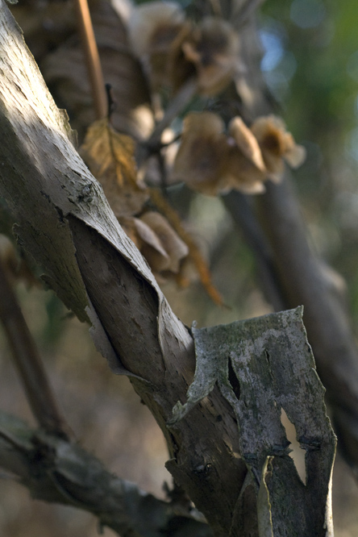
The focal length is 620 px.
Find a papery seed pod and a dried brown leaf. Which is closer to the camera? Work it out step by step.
Papery seed pod: pixel (201, 152), depth ≈ 19.4 cm
Dried brown leaf: pixel (114, 168), depth ≈ 17.1 cm
Comparison: 17.1 < 19.4
Closer: dried brown leaf
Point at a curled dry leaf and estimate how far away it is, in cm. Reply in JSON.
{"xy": [192, 250], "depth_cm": 18.8}
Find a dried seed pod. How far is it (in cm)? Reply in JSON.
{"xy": [213, 54], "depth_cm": 21.0}
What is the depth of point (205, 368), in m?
0.135
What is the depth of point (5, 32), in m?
0.128
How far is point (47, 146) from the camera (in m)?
0.127
